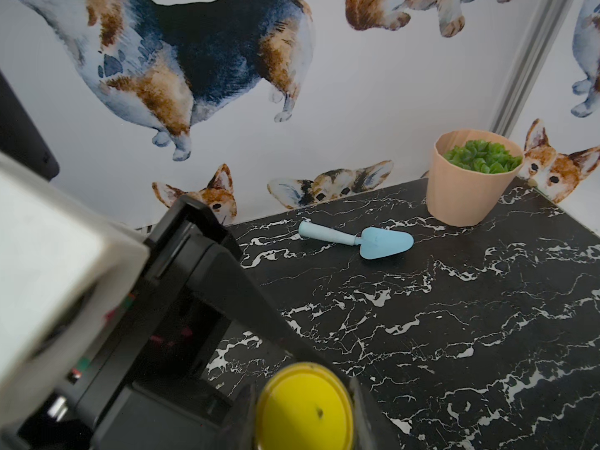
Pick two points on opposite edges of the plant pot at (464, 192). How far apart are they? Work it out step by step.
True size ~ 12.5 cm
Edge pixels: (432, 150), (499, 197)
Apparent size = sqrt((499 - 432)**2 + (197 - 150)**2) = 82 px
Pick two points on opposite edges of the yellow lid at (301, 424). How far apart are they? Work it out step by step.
True size ~ 2.7 cm
Edge pixels: (256, 424), (353, 424)
Apparent size = 353 - 256 = 97 px
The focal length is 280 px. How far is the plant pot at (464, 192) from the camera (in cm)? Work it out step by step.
Distance from the camera = focal length * true size / apparent size = 280 * 12.5 / 82 = 42.7 cm
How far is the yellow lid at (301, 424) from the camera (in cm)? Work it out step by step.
Distance from the camera = focal length * true size / apparent size = 280 * 2.7 / 97 = 7.8 cm
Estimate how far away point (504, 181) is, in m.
0.420
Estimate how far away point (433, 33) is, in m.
0.466
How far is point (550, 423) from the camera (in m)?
0.312
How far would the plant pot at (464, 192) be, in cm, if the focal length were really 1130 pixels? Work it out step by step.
Distance from the camera = focal length * true size / apparent size = 1130 * 12.5 / 82 = 172.3 cm
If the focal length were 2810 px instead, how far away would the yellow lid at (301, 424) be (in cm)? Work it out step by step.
Distance from the camera = focal length * true size / apparent size = 2810 * 2.7 / 97 = 78.2 cm
